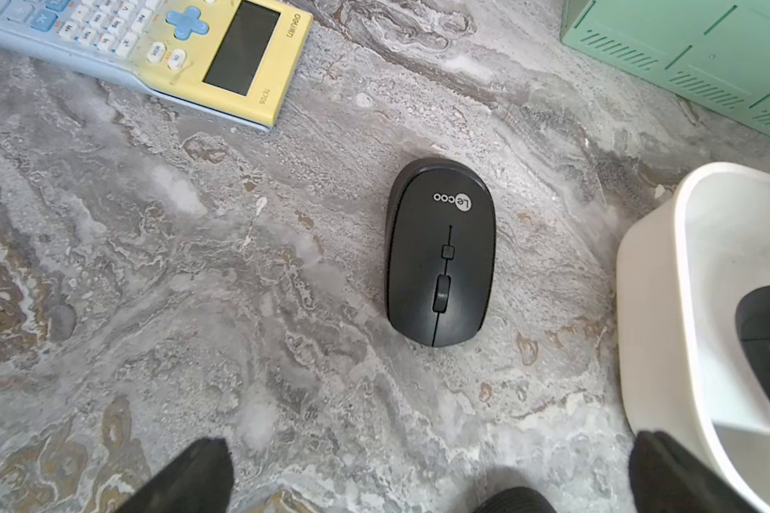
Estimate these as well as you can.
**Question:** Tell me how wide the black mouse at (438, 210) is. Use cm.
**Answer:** about 5.6 cm

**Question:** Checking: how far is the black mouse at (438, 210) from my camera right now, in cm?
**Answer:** about 21.7 cm

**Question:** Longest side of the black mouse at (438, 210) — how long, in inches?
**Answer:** about 3.6 in

